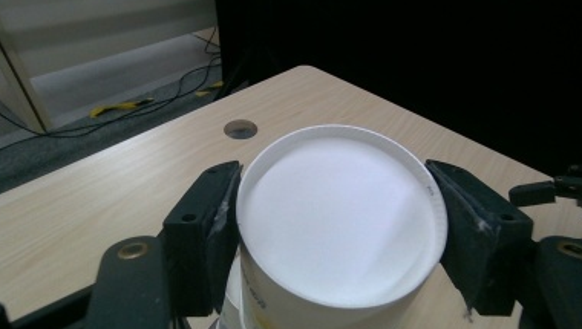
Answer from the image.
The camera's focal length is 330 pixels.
Q1. Depth reading at the cup at pixel (340, 216)?
A1. Depth: 0.08 meters.

Q2. What is the distance between the cup at pixel (340, 216) and the surface at (205, 49), measured point to point?
A2. I get 2.20 meters.

Q3. Give me the range from the camera to the surface at (17, 14).
A3. 1.19 meters, roughly.

Q4. ok so the surface at (89, 28) and the surface at (346, 222), which one is further away from the camera in this shot
A4. That would be the surface at (89, 28).

Q5. The surface at (135, 37) vs the surface at (205, 49), which is nearer the lens?
A5. The surface at (135, 37), I think.

Q6. Please verify whether the lens is less than 2.4 meters from the surface at (117, 17). (yes/no)
A6. yes

Q7. How far apart, point to point, are the surface at (135, 37) and the surface at (89, 28)?
A7. Estimated: 0.20 meters.

